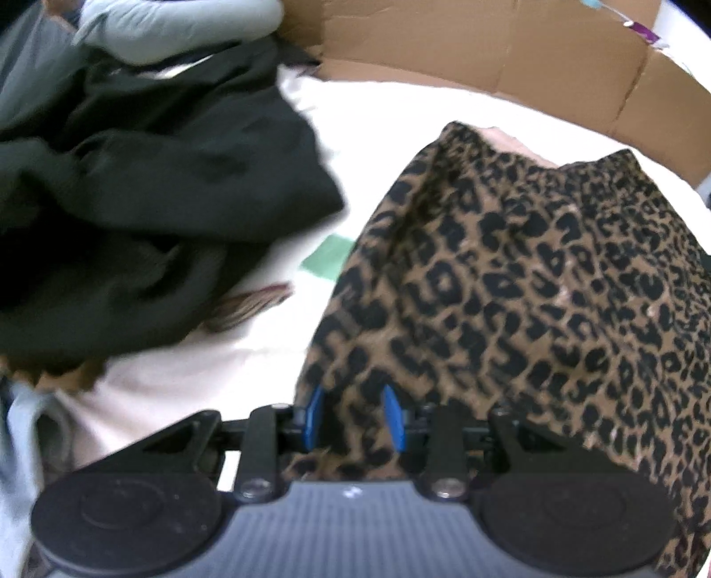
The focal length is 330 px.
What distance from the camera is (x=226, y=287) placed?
188mm

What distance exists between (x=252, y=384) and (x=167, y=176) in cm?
12.8

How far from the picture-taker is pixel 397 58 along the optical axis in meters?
0.419

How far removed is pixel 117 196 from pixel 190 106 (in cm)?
16.3

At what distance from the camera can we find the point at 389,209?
200mm

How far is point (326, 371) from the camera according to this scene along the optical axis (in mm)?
164

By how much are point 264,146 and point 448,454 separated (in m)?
0.223

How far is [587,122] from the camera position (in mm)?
361

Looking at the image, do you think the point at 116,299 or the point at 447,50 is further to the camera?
the point at 447,50

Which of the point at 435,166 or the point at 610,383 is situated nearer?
the point at 610,383

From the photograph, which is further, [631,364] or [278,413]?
[631,364]

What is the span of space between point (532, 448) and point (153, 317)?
161 mm

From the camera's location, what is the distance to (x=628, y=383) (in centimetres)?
15.6

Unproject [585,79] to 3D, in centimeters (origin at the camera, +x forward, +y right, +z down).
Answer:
(30.7, 33.3, -32.7)

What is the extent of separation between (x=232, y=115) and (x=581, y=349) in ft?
1.012

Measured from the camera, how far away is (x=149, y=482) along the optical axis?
0.051 metres

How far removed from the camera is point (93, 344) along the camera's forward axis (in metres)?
0.113

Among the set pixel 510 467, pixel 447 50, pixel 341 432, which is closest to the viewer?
pixel 510 467

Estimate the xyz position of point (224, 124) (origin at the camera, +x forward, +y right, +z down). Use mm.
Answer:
(220, -104, -143)

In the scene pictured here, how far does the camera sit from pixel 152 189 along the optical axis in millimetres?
146

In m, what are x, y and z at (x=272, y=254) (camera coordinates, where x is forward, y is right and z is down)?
(0.218, -0.056, -0.034)

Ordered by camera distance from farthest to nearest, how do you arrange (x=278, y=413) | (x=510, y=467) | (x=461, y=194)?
(x=461, y=194) → (x=278, y=413) → (x=510, y=467)

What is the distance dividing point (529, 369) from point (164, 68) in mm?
488
